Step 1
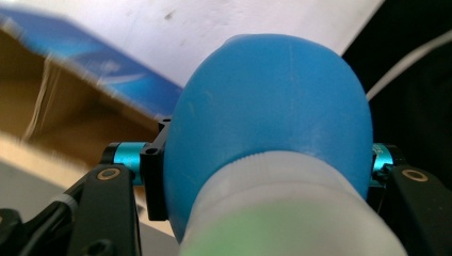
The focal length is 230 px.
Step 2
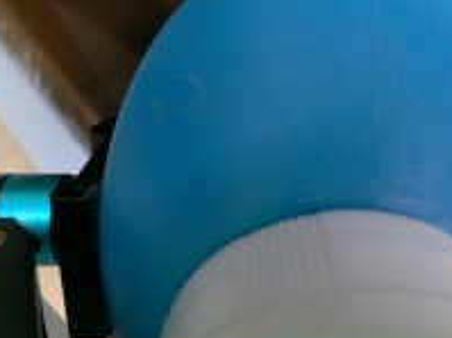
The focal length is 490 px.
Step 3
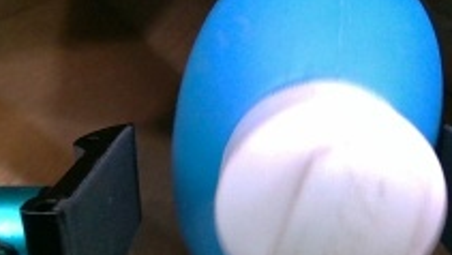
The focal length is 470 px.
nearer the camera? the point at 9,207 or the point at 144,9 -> The point at 9,207 is closer to the camera.
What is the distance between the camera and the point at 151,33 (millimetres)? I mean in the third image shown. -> 249 mm.
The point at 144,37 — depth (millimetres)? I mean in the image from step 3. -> 249 mm.
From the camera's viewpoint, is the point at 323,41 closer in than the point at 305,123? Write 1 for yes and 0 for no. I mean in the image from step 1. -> 0
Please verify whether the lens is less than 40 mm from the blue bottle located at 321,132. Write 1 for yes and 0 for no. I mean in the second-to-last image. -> 0
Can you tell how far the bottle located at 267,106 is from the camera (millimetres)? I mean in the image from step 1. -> 82 mm, roughly.
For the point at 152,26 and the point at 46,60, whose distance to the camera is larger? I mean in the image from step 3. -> The point at 152,26 lies farther out.
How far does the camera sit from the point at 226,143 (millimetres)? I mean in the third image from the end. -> Approximately 81 mm.
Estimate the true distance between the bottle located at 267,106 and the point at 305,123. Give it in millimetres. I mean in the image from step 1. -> It comes to 14 mm.
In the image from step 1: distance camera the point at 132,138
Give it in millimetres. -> 346 mm or so.
